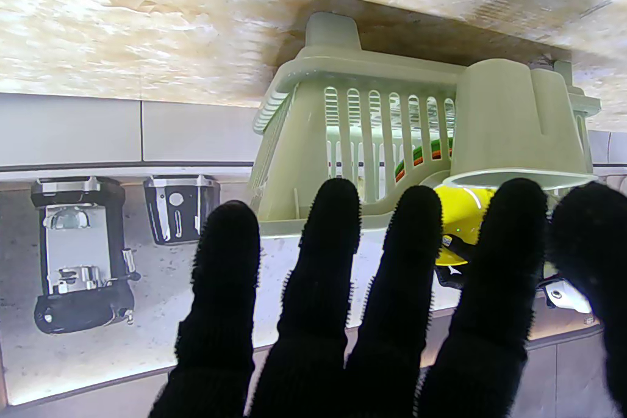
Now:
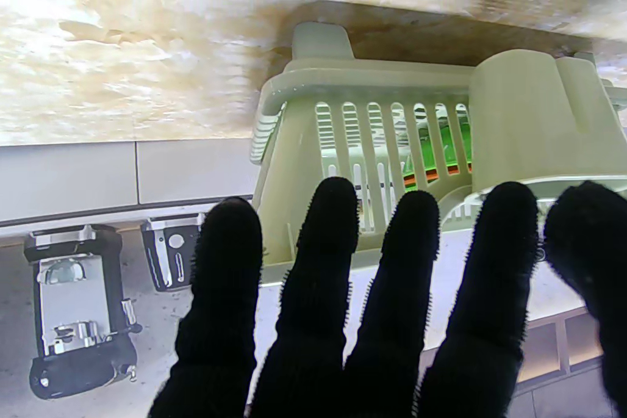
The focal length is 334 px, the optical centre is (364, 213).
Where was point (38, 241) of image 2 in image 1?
[45, 188]
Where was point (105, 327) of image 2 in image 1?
[106, 273]
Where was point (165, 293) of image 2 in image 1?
[163, 246]
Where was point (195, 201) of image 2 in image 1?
[196, 163]
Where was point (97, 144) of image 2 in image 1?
[104, 100]
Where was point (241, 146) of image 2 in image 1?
[244, 115]
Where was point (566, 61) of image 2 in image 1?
[540, 73]
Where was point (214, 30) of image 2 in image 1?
[238, 10]
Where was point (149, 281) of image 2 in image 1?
[148, 234]
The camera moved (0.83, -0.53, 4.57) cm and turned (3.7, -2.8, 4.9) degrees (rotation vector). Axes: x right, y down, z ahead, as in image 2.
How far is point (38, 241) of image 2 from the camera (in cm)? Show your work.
In image 1: (45, 188)
Lens distortion: small
Without the rotation = (45, 188) rotated by (-3.7, 2.8, -4.9) degrees = (75, 236)
Disparity in x = 75 - 38 = 37 px
Pixels from centre = 75 - 364 = -289 px
Depth = (focal length · move right - pixels from centre · move ahead) / disparity = (334 · 0.83 - (-289) · 4.57) / 37 = (277.22 - (-1320.73)) / 37 = 1597.95 / 37 = 43.2 cm
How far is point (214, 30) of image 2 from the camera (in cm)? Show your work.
In image 1: (238, 10)
Lens distortion: small
Without the rotation = (238, 10) rotated by (-3.7, 2.8, -4.9) degrees = (245, 52)
Disparity in x = 245 - 214 = 31 px
Pixels from centre = 245 - 364 = -119 px
Depth = (focal length · move right - pixels from centre · move ahead) / disparity = (334 · 0.83 - (-119) · 4.57) / 31 = (277.22 - (-543.83)) / 31 = 821.05 / 31 = 26.5 cm
